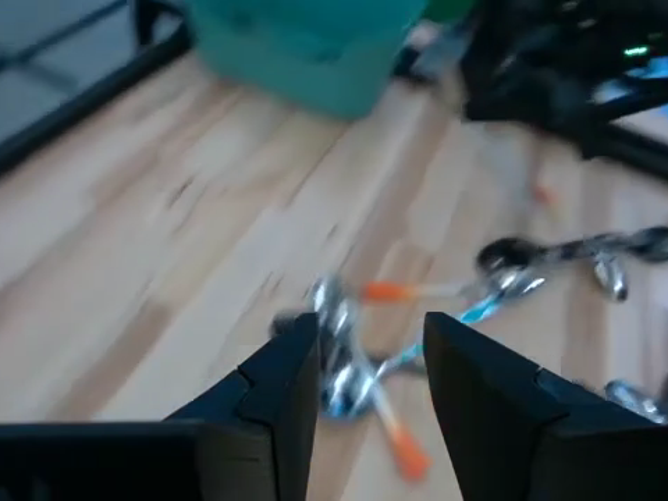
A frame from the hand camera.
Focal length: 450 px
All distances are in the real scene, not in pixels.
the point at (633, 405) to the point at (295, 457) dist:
41.7 cm
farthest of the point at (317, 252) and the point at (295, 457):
the point at (317, 252)
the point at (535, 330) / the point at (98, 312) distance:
38.3 cm
